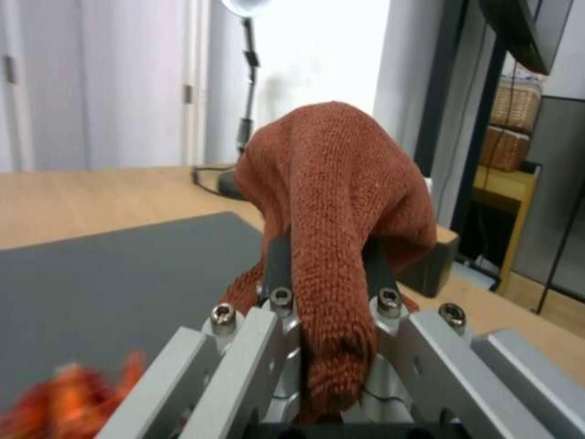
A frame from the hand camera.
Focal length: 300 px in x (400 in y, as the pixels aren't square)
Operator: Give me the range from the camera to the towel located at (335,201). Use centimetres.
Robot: roughly 10.2 cm
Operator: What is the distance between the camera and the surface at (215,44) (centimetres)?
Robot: roughly 104.7 cm
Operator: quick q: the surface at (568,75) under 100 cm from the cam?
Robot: no
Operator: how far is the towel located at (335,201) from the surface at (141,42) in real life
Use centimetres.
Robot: roughly 94.4 cm
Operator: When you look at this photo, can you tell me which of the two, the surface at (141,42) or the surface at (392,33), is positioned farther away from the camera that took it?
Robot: the surface at (141,42)
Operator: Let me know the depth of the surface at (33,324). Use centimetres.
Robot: roughly 31.0 cm
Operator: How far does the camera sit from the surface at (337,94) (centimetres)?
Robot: roughly 78.2 cm
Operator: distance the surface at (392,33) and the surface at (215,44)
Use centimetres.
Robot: roughly 63.5 cm
